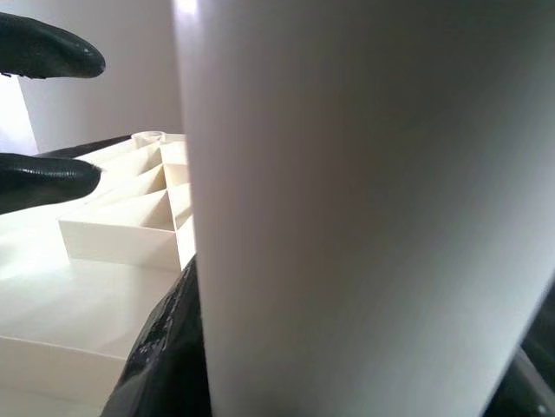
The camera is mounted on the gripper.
Query: How far does the surface at <74, 190> lie from the point of view of this shot, in meters? Round it. Digits only.
Result: 0.14
Query: How far does the surface at <9, 22> lie from the point of view of this shot, in meters? Round it. Digits only.
Result: 0.15
Query: How far does the surface at <538, 92> lie from the point of view of this shot, in meters? Round it. Digits only.
Result: 0.04
Query: How far does the surface at <48, 199> lie from the point of view of this shot, in meters? Round it. Digits only.
Result: 0.14
Query: How far does the surface at <36, 27> lie from the point of view of this shot, in meters? Round it. Digits only.
Result: 0.16
Query: How far does the surface at <365, 188> lie from the point of view of this shot, in meters? Round it. Digits only.
Result: 0.05
